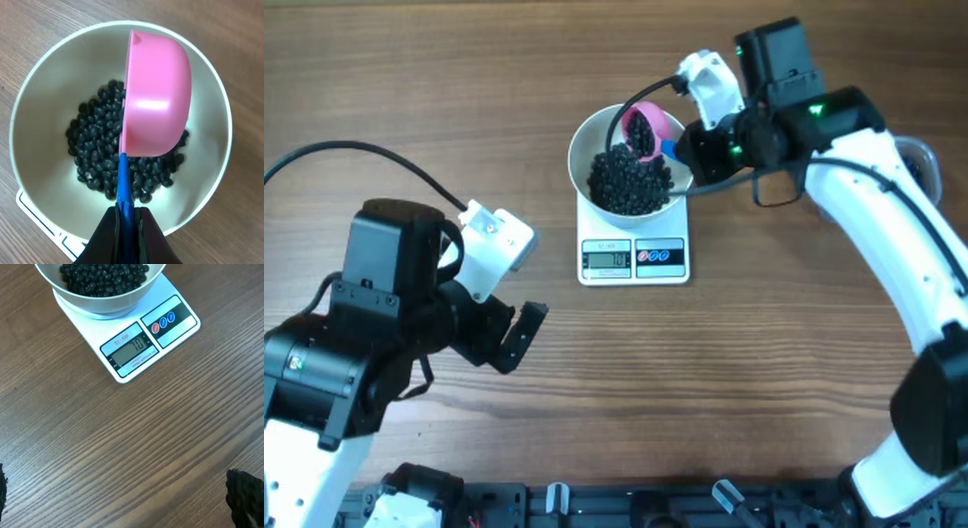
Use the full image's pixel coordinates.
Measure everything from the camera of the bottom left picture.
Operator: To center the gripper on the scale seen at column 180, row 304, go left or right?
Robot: right
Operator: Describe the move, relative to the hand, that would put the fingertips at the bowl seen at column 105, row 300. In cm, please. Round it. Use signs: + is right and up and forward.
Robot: -2, 5, 21
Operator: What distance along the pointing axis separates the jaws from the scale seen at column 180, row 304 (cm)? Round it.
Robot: 30
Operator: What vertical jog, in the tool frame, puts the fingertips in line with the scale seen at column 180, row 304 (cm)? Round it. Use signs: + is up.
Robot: 4
